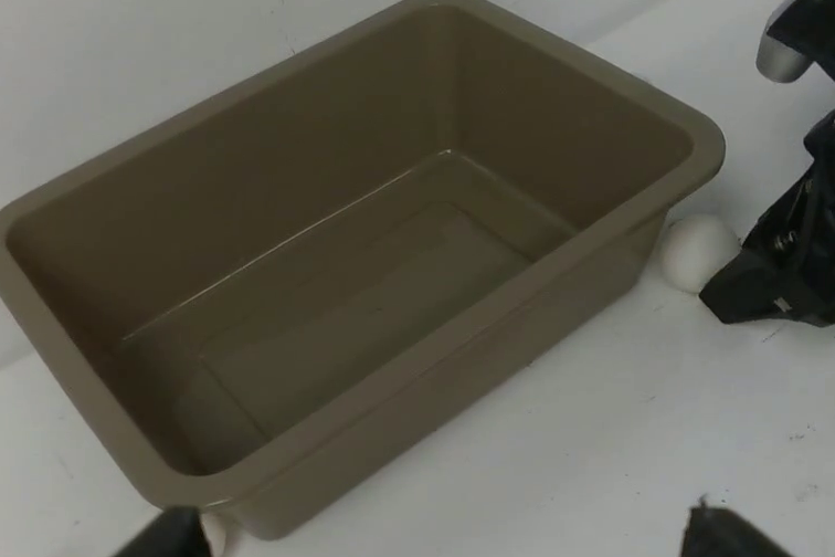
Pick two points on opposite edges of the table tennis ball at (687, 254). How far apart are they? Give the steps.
Real size ≈ 4.1 cm
Edges: (665, 277), (721, 221)
Size in pixels = √((721 - 665)² + (277 - 221)²) = 79 px
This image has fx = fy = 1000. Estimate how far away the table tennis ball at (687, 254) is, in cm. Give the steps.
Distance = focal length × real size / size in pixels = 1000 × 4.1 / 79 = 51.9 cm
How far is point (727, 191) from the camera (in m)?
0.60
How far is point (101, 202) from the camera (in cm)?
49.6
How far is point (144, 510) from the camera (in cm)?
48.8
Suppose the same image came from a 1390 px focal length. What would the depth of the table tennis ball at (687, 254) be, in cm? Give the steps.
Distance = focal length × real size / size in pixels = 1390 × 4.1 / 79 = 72.1 cm
